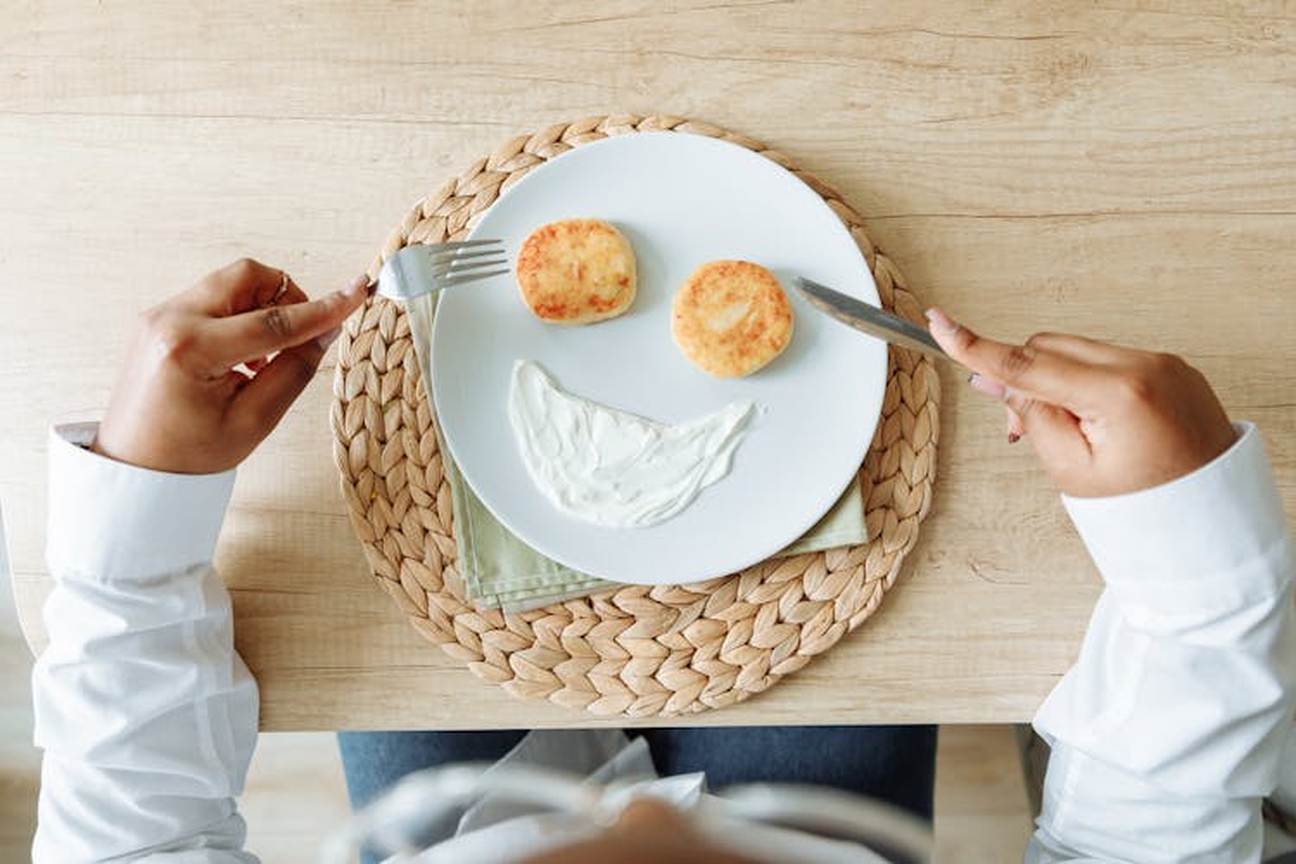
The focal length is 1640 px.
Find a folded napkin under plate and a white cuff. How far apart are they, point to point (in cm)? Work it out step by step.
Folded napkin under plate: pixel (536, 572), depth ≈ 99.1 cm
White cuff: pixel (127, 514), depth ≈ 94.6 cm
Gap across the image ≈ 23.6 cm
Depth gap = 99.1 - 94.6 = 4.5 cm
Straight-line distance = √(gap across the image² + depth gap²) = √(23.6² + 4.5²) = 24.0 cm
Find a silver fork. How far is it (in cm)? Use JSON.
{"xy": [439, 266], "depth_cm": 97.5}
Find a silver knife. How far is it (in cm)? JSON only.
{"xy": [868, 318], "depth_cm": 96.2}
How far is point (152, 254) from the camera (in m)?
1.023
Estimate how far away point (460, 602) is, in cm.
99.9
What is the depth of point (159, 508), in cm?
94.7
